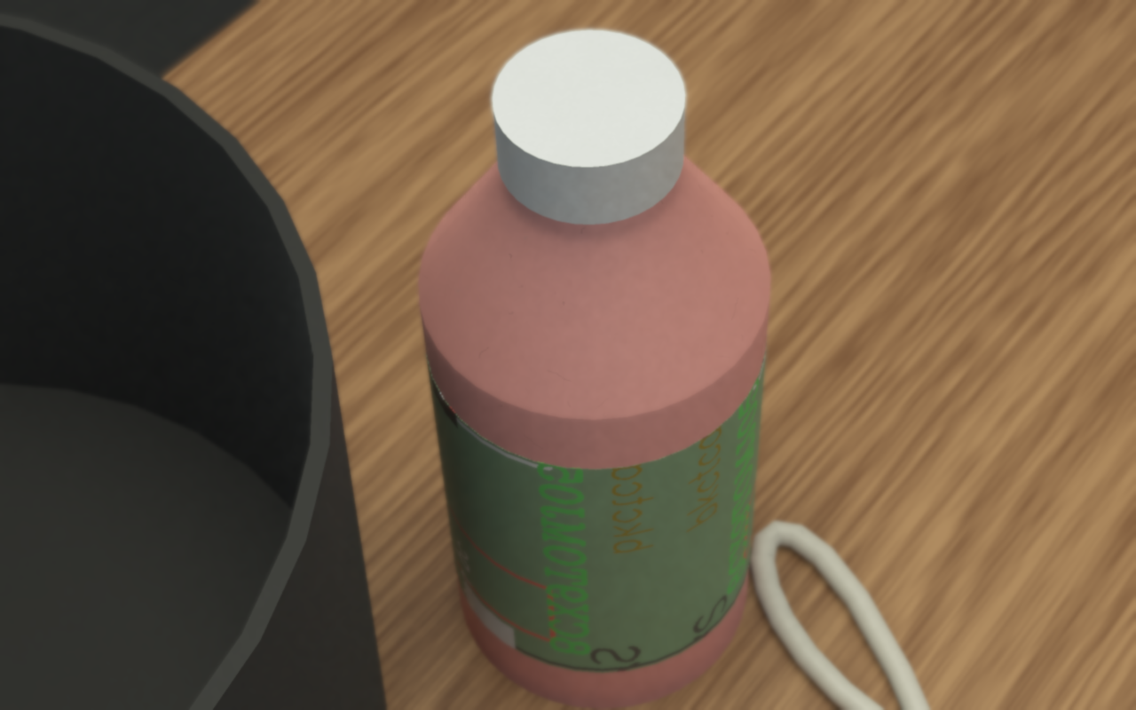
Query: Which one is less deep in the scene, the bottle at (596, 381) or point (76, 647)?
[a] the bottle at (596, 381) [b] point (76, 647)
Result: a
Query: how far between the bottle at (596, 381) and point (516, 472)
[a] 0.6 inches [b] 1.1 inches [c] 0.3 inches
Result: b
Query: depth from camera for point (224, 576)
[a] 16.6 inches [b] 27.5 inches
Result: a
Query: Determine the distance from point (224, 576) to point (286, 66).
[a] 6.2 inches [b] 1.7 inches [c] 4.0 inches [d] 2.6 inches
Result: a
